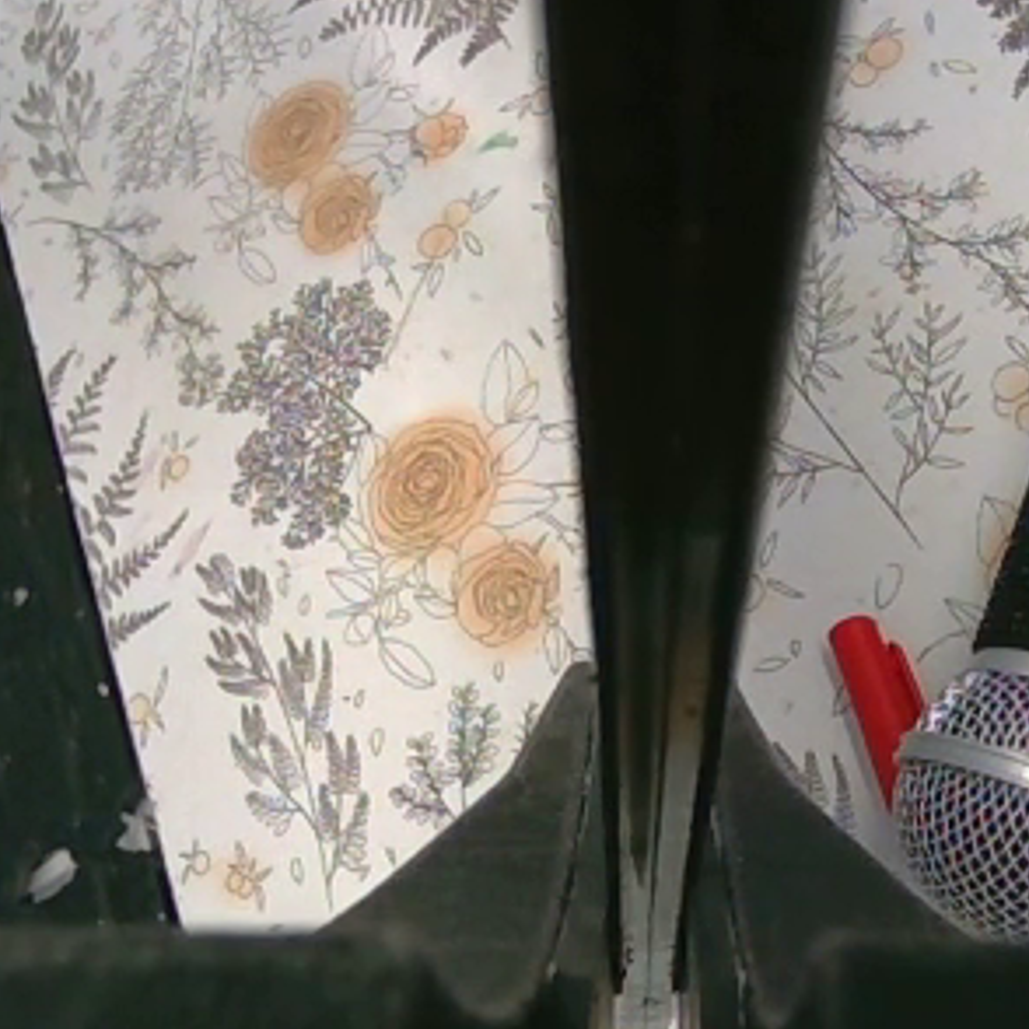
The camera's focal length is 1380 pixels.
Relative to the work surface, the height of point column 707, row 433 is 23.6 cm.
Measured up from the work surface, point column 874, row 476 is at 0.0 cm.
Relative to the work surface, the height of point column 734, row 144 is 24.7 cm.
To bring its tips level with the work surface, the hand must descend 14.9 cm.
